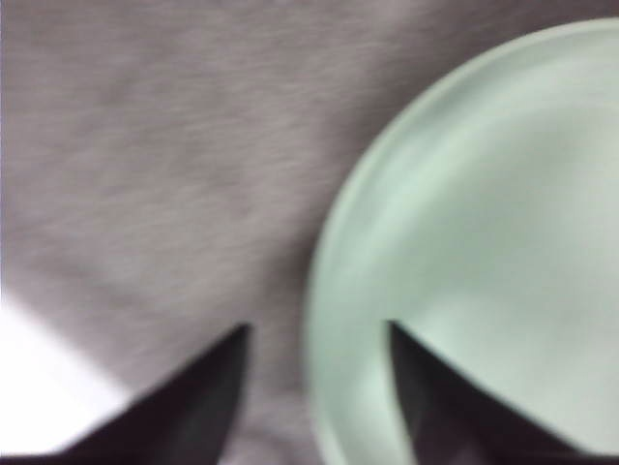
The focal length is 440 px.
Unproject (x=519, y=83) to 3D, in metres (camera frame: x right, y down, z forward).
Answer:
(0.063, -0.046, 0.138)

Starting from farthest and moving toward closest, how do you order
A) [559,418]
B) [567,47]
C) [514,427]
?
1. [559,418]
2. [567,47]
3. [514,427]

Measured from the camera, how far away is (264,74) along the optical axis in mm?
149

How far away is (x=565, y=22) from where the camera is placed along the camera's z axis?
0.499 ft

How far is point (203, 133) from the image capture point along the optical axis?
15.0 cm

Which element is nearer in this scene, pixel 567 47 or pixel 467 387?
pixel 467 387

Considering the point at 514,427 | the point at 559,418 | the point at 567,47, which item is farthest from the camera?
the point at 559,418

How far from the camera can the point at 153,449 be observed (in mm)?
68

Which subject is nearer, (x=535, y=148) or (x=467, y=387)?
(x=467, y=387)

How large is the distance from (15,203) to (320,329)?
0.112 meters

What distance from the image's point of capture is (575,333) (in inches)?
6.25

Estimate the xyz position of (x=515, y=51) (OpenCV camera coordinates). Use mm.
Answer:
(58, -53, 129)

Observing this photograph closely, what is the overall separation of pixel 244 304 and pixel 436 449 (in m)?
0.091

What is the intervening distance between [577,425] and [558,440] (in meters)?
0.116

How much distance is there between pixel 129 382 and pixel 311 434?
0.070m

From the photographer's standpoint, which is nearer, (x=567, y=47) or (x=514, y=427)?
(x=514, y=427)

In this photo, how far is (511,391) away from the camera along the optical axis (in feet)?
0.527

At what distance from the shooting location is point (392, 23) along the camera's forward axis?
0.148m

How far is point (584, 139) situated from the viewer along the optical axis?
14.9 centimetres

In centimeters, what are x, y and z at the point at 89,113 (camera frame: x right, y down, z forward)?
(-7.6, -3.9, 14.7)

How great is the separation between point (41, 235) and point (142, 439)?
109 mm

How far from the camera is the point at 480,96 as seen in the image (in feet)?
0.446

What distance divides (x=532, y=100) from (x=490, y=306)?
71 millimetres
